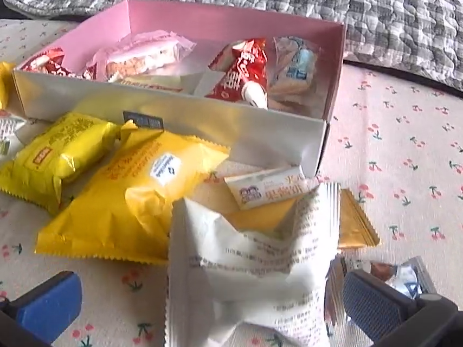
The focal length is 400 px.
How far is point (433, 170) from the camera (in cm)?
27.7
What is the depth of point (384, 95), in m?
0.358
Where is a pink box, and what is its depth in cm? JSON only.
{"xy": [258, 136], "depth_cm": 26.2}
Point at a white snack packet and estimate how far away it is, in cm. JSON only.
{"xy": [229, 277], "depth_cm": 15.5}
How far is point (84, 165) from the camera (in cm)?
25.4
